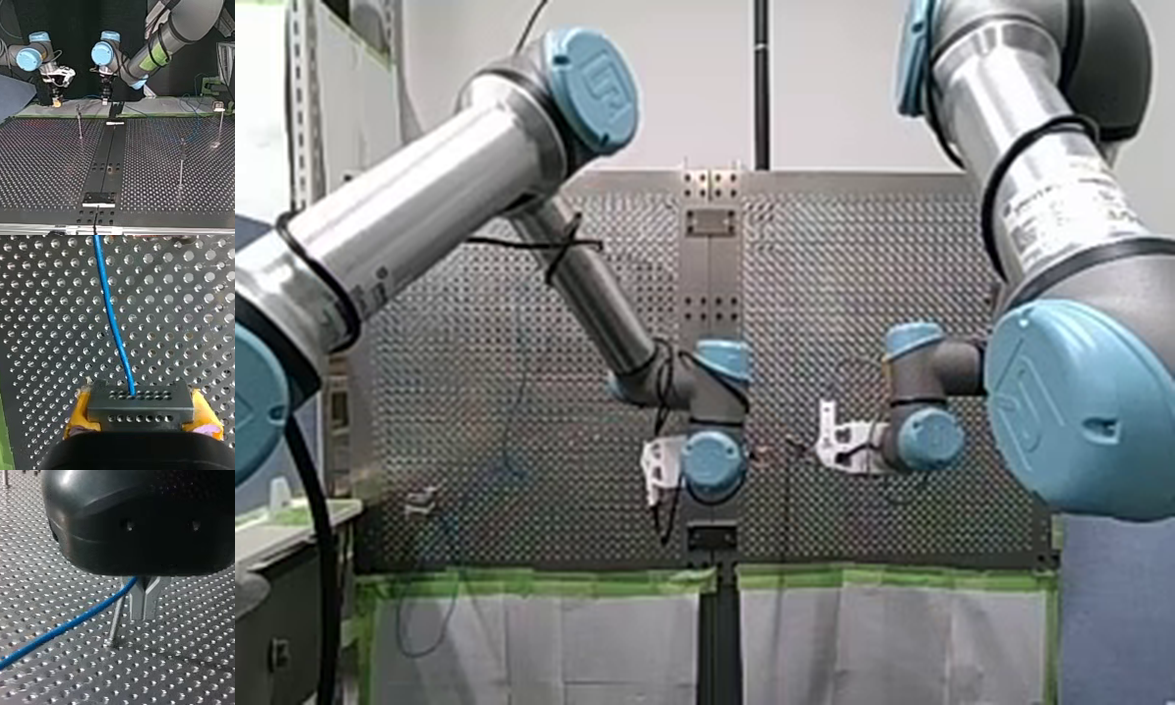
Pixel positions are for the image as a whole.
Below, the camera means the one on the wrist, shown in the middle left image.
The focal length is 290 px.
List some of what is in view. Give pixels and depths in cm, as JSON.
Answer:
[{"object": "connector", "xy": [140, 404], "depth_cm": 11.2}]

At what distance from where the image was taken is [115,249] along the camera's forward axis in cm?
30.2

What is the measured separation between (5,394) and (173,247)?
0.295 m

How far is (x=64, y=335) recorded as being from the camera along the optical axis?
0.356 m

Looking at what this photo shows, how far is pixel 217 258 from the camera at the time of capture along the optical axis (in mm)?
274

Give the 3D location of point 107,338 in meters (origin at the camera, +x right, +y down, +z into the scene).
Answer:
(-0.012, -0.016, 0.339)

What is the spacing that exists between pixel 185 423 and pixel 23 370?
321 millimetres

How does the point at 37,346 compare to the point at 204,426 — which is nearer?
the point at 204,426

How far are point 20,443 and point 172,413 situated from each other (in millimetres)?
389

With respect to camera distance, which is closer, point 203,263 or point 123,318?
point 203,263

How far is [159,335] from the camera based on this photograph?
0.317m

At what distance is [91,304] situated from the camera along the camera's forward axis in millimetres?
331

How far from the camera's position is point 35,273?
0.343m

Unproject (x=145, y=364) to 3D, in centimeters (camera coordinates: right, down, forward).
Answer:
(3.2, 1.4, 33.5)

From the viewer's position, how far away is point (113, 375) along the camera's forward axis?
356 mm

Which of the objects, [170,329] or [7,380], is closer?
[170,329]

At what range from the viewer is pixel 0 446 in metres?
0.459
